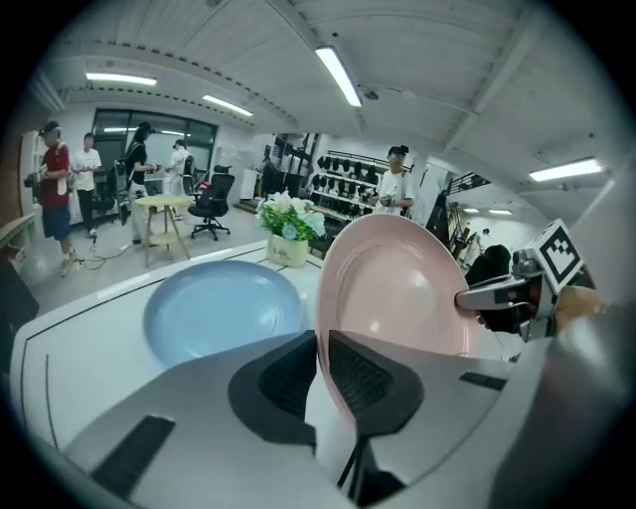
Prompt: Which is further off, the point at (x=425, y=150) or the point at (x=278, y=213)?
Response: point at (x=425, y=150)

Prompt: Point to a blue plate.
Response: (x=224, y=308)

Prompt: how far between the point at (x=232, y=268) and the point at (x=265, y=287)
(in millimeters) Digits only.
Response: 87

